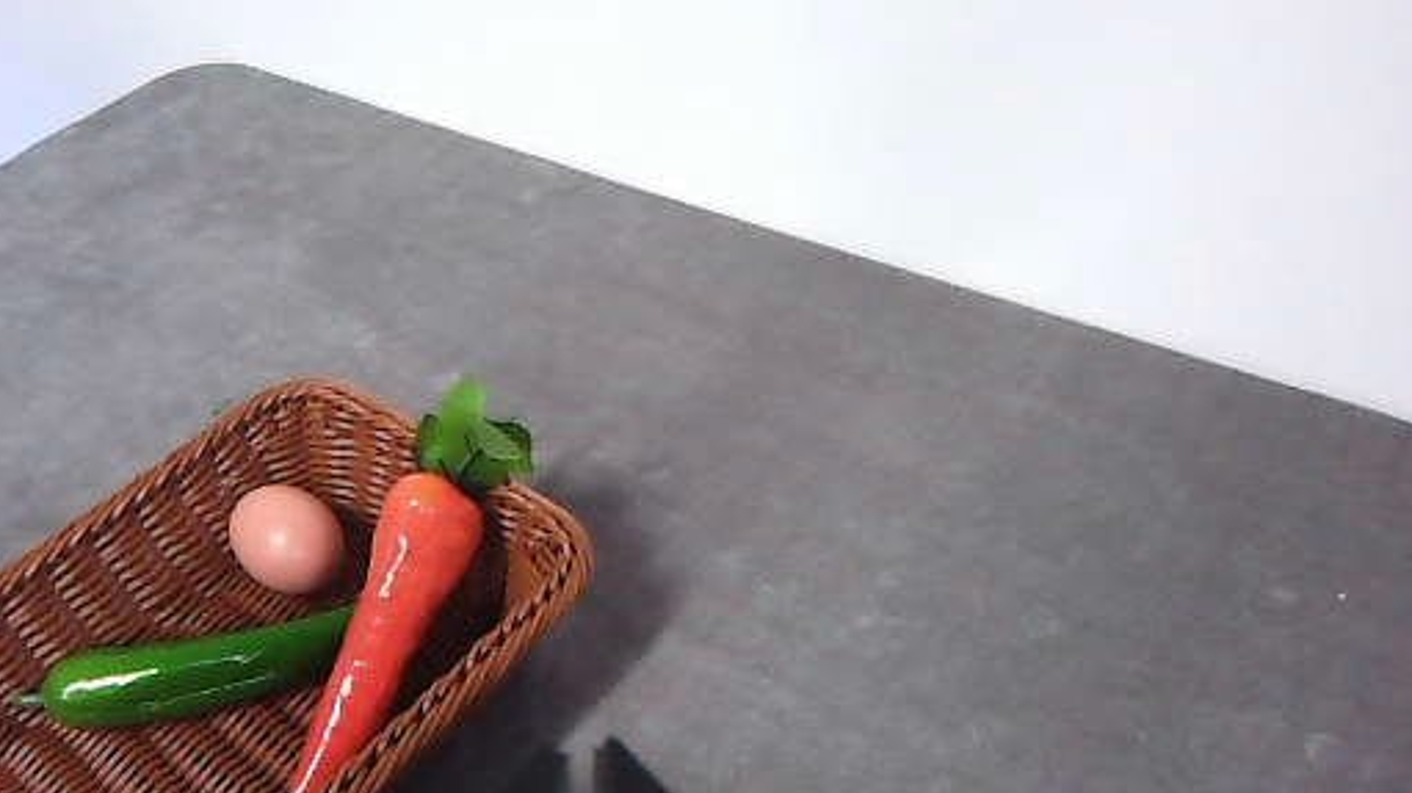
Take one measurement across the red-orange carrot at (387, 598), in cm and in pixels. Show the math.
True size ≈ 14.2 cm
Edge pixels: (304, 746), (490, 420)
Size in the image = √((490 - 304)² + (746 - 420)²) = 375 px
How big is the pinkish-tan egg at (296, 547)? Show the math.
True size ≈ 5.2 cm
Edge pixels: (244, 495), (328, 579)
Size in the image = √((328 - 244)² + (579 - 495)²) = 119 px
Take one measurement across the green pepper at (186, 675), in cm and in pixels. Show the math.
True size ≈ 2.9 cm
Edge pixels: (181, 639), (193, 713)
Size in the image = √((193 - 181)² + (713 - 639)²) = 75 px
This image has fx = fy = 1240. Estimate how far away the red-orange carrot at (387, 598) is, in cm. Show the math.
Distance = focal length × true size / size in the image = 1240 × 14.2 / 375 = 47.0 cm
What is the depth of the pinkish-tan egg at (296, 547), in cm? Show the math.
Distance = focal length × true size / size in the image = 1240 × 5.2 / 119 = 54.2 cm
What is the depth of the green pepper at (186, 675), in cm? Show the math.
Distance = focal length × true size / size in the image = 1240 × 2.9 / 75 = 47.9 cm
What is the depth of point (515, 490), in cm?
50.8
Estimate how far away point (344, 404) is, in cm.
56.1
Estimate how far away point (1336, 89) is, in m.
0.519
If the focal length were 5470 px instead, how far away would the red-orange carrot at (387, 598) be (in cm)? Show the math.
Distance = focal length × true size / size in the image = 5470 × 14.2 / 375 = 207.1 cm
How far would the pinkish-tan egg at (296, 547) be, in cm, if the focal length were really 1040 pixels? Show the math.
Distance = focal length × true size / size in the image = 1040 × 5.2 / 119 = 45.4 cm
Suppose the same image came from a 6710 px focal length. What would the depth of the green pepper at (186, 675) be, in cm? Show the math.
Distance = focal length × true size / size in the image = 6710 × 2.9 / 75 = 259.5 cm
